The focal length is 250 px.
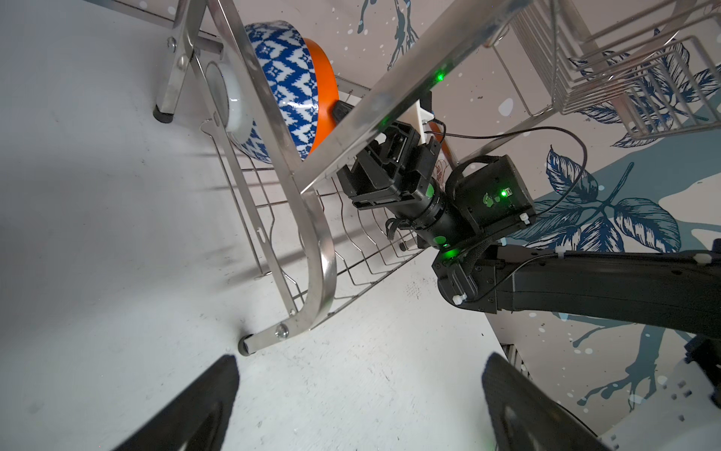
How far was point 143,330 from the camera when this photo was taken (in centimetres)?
18.3

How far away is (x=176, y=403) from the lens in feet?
0.228

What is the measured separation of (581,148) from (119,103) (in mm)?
716

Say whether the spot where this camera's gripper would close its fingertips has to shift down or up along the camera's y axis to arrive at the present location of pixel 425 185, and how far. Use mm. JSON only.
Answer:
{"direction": "up", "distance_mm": 80}

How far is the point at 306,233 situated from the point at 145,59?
11.23 inches

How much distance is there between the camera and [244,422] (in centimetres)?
20.3

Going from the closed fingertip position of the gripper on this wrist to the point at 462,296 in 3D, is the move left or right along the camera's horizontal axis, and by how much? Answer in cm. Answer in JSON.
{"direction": "right", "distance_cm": 11.4}

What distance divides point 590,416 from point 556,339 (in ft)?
0.595

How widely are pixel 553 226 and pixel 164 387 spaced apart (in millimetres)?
686

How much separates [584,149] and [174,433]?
0.672 meters

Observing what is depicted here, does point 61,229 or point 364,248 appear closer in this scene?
point 61,229

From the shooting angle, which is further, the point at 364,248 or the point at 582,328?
the point at 582,328

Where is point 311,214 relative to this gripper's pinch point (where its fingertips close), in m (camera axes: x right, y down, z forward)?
(-0.025, -0.054, 0.043)

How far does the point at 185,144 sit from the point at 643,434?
1.849 ft

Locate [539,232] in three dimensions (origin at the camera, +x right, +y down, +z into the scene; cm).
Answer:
(40.9, 2.7, 57.4)

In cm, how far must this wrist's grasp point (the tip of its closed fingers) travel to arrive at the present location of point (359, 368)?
23.5

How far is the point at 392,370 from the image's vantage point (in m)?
0.334

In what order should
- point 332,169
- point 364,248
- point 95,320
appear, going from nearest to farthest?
point 332,169, point 95,320, point 364,248

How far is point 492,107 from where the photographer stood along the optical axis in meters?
0.583

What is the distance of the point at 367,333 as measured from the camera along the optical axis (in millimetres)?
330

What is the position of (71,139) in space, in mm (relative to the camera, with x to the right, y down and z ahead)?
(-224, -58, 197)

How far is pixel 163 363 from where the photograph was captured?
0.183 m

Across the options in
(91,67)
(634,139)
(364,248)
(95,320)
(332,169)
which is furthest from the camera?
(634,139)

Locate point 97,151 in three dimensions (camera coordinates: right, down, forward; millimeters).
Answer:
(-213, -52, 205)

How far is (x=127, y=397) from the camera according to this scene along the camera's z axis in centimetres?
16.6

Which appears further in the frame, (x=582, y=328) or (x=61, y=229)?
(x=582, y=328)

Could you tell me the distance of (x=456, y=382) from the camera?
42.4cm
